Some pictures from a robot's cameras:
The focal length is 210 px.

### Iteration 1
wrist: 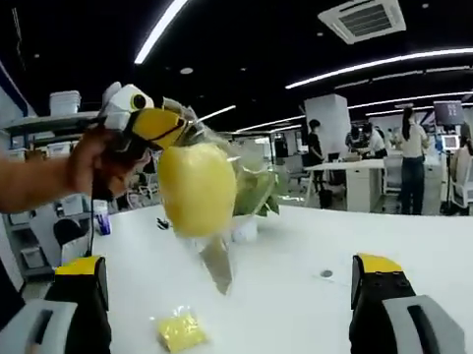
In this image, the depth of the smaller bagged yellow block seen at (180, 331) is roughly 13.0 in.
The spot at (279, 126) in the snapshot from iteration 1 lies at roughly 226.5 in from the camera.
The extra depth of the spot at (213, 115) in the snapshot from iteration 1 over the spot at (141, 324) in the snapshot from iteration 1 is 202.5 in.

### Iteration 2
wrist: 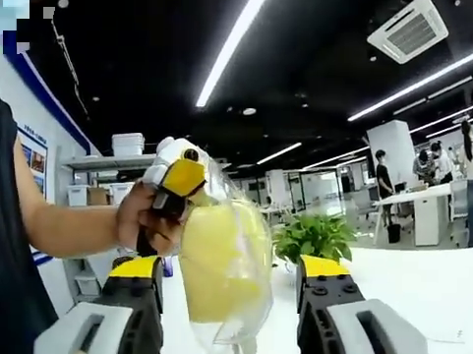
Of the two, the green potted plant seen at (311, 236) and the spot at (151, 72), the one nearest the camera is the green potted plant seen at (311, 236).
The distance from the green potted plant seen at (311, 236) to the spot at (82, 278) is 101.2 in.
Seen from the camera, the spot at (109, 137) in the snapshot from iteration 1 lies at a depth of 8.4 in.

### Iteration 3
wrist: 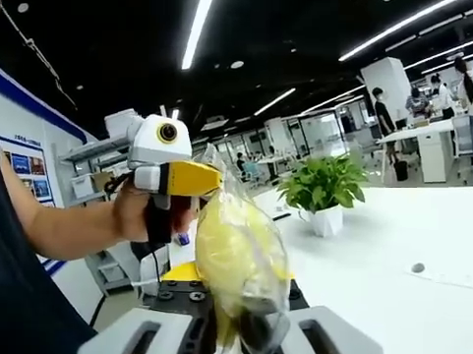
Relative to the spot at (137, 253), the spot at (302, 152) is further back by 161.0 in.
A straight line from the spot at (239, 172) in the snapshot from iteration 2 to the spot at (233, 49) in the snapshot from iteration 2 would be 184.0 in long.
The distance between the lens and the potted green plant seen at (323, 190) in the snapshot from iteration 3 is 27.9 in.
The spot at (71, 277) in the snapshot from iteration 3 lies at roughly 56.0 in from the camera.
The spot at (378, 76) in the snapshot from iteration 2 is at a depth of 93.6 in.
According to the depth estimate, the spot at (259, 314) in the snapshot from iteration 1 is 16.4 in from the camera.
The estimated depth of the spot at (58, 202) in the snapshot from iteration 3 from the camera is 66.2 in.
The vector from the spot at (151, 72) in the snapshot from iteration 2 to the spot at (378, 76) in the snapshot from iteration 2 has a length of 129.0 in.
